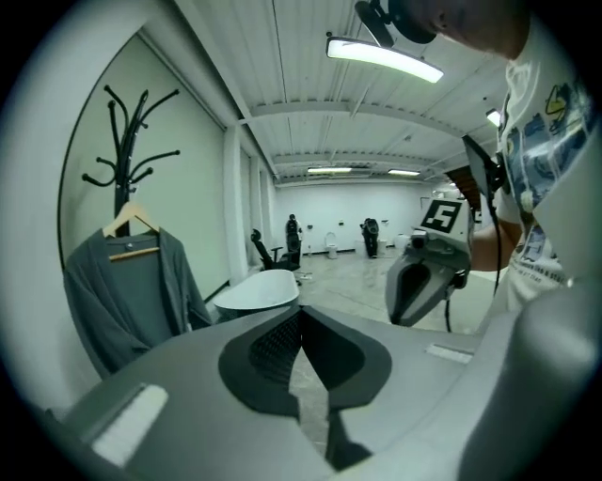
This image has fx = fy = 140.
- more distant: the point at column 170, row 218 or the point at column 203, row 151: The point at column 203, row 151
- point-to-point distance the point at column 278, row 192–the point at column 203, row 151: 3.19 metres
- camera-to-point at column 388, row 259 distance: 3.32 metres
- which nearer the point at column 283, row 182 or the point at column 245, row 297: The point at column 245, row 297
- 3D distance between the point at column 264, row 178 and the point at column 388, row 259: 3.61 metres
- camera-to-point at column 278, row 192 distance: 4.18 metres
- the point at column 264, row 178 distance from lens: 2.98 metres
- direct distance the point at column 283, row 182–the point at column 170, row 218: 3.65 metres
